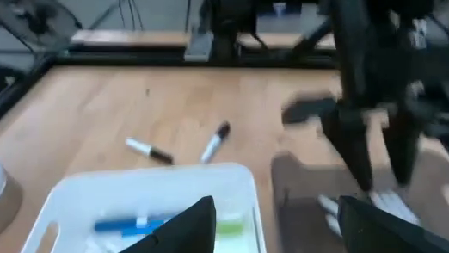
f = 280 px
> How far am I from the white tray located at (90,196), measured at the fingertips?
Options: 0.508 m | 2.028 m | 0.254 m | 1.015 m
0.254 m
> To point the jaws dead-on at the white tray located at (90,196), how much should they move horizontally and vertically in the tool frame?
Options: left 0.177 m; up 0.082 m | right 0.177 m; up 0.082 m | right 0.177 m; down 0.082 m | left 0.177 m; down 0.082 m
left 0.177 m; down 0.082 m
